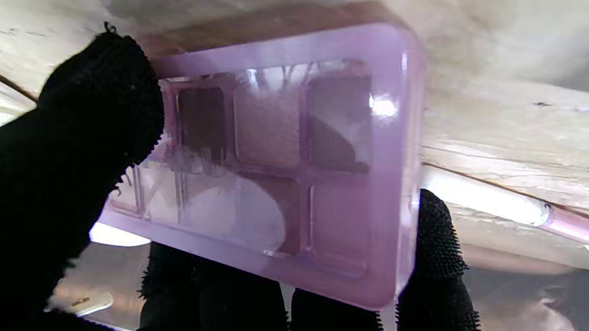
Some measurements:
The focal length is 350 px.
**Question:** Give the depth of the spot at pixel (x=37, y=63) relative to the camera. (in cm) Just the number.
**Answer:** 11.4

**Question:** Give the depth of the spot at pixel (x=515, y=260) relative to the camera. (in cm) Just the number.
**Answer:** 53.6

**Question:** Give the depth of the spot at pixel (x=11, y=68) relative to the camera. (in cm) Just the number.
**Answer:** 12.5

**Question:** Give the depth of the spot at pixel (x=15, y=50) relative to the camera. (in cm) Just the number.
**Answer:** 10.4

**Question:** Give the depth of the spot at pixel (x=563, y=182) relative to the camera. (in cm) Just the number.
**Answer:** 13.1

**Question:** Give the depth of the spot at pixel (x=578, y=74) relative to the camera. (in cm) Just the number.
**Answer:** 6.6

